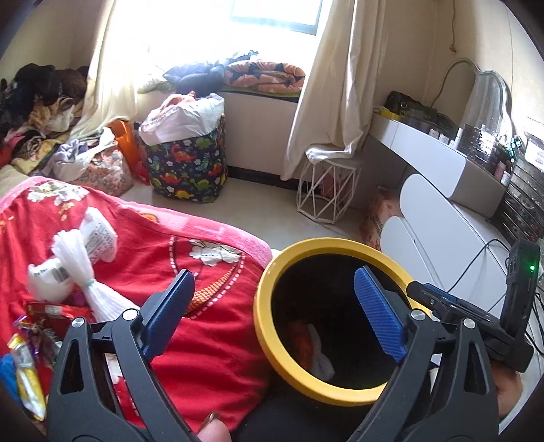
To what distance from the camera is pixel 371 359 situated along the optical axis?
28.1cm

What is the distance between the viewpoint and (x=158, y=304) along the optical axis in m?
0.079

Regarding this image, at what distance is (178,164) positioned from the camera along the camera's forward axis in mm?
1046

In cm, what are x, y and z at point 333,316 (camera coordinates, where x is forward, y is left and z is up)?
(41.8, -13.9, -22.4)

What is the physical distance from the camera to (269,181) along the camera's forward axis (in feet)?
5.091

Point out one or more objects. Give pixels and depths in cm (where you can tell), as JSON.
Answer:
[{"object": "white wire stool", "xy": [328, 194]}, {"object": "small band", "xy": [89, 283]}, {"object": "white printed plastic bag", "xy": [99, 235], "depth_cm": 20.9}, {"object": "red flowered blanket", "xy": [204, 340], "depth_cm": 19.2}, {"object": "cream curtain", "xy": [333, 85], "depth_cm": 99.5}]

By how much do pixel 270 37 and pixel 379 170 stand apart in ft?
4.229

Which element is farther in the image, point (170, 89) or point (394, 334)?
point (170, 89)

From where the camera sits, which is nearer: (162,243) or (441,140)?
(162,243)

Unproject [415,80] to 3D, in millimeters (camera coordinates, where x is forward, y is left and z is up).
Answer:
(969, -1011, 955)

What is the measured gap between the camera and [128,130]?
119.4 centimetres

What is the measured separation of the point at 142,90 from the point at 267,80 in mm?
983

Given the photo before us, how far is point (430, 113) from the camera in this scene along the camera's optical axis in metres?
0.889

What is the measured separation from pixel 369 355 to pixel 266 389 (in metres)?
0.214

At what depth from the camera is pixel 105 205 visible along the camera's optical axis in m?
0.307

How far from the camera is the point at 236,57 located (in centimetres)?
118.3

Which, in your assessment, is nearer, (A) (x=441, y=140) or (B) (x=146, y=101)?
(A) (x=441, y=140)

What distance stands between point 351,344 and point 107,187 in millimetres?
1456
